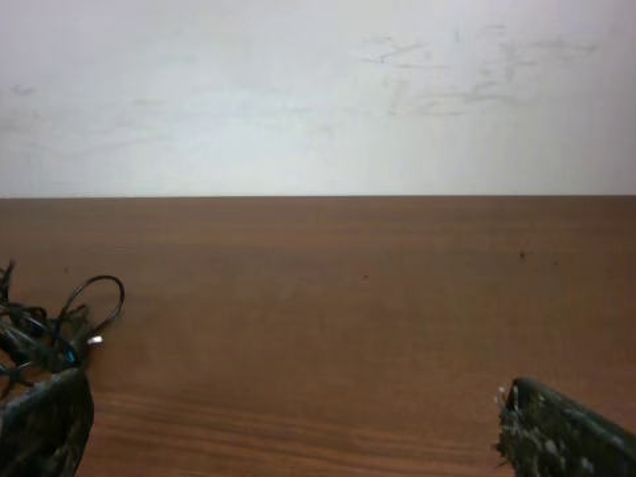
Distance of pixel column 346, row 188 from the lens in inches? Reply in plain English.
About 25.0in.
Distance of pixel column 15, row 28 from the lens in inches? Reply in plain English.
About 23.0in.
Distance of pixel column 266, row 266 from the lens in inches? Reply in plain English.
About 18.6in.
